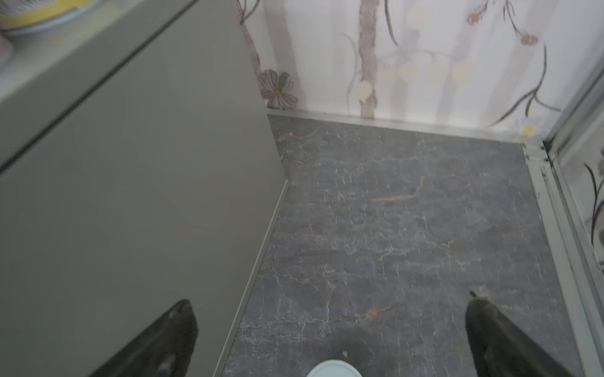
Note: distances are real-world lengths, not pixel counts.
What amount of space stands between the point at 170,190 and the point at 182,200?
0.019 metres

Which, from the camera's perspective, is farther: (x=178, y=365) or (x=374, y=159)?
(x=374, y=159)

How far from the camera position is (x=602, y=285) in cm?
38.8

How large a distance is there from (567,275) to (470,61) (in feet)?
1.164

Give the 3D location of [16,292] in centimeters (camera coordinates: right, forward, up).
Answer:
(-13.6, 15.3, -4.5)

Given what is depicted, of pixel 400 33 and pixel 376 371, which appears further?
pixel 400 33

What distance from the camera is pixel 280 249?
1.499 ft

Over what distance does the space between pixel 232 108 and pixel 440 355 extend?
14.77 inches

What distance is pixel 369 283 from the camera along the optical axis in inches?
15.97

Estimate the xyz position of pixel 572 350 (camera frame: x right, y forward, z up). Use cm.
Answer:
(33.5, 32.5, -18.9)

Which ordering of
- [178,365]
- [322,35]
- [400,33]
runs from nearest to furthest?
[178,365], [400,33], [322,35]

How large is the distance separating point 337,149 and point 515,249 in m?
0.337

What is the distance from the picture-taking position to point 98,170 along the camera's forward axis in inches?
6.99

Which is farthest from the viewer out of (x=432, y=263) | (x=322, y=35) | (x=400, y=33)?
(x=322, y=35)

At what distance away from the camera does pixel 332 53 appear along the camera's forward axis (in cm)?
52.7

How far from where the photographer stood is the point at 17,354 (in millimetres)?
160

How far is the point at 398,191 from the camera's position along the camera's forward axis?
0.479 metres

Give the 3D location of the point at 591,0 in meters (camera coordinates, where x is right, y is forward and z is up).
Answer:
(0.423, 0.334, 0.258)

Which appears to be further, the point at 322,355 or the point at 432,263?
the point at 432,263

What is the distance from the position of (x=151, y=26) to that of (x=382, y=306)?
39.0cm

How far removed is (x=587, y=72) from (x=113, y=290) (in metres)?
0.694

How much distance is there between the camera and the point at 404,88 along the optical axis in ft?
1.754

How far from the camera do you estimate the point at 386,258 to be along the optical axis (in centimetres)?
42.1
